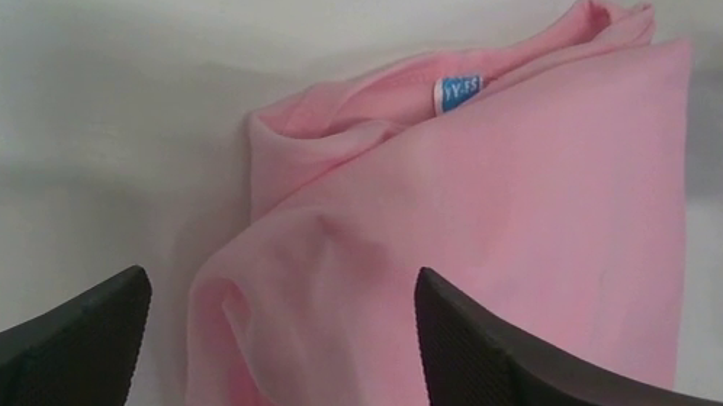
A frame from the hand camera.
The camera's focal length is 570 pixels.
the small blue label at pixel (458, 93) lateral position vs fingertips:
right: 3 inches
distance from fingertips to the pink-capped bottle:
not found
